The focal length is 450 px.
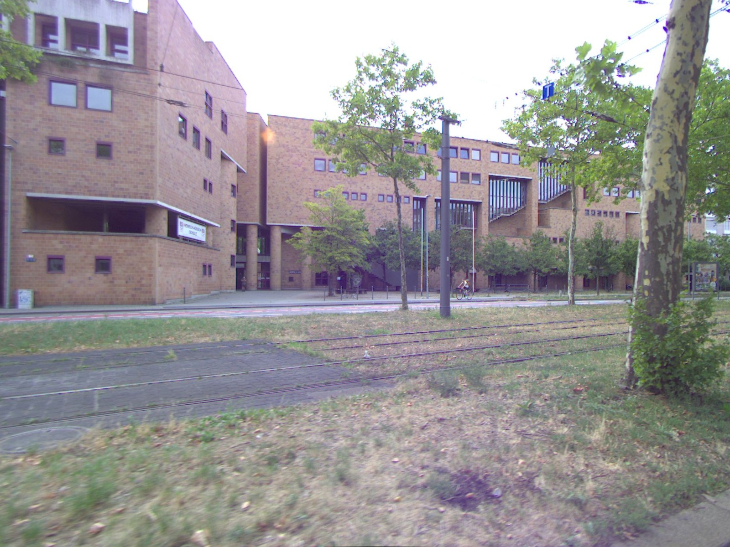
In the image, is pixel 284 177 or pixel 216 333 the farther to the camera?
pixel 284 177

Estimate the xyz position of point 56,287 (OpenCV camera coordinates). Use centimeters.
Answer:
(-1789, 79, 2670)

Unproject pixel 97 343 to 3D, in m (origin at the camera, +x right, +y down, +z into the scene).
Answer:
(-5.74, 1.45, 9.84)

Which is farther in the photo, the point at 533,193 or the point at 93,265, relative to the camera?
the point at 533,193

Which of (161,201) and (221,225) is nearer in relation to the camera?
(161,201)

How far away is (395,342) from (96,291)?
78.3 ft

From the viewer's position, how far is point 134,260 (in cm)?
2789

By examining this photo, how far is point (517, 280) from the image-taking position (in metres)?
69.1

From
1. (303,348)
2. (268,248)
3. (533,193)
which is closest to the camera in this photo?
(303,348)

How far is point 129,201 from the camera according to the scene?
29.6m

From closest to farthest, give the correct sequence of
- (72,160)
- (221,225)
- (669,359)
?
(669,359)
(72,160)
(221,225)

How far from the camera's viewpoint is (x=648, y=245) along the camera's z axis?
4.80m

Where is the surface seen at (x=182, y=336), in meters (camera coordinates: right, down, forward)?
(-4.38, 1.47, 10.95)

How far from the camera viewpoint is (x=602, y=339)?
10372 mm

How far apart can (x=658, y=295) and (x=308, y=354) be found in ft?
18.5

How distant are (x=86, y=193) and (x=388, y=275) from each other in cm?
3607

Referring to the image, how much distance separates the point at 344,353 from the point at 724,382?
5748mm

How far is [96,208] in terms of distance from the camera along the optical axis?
33057 mm

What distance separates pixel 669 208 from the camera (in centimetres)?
475

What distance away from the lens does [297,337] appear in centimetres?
1083

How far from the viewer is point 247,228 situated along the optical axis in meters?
54.1

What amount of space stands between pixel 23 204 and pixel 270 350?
25.4 metres

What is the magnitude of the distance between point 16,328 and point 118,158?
65.8 feet
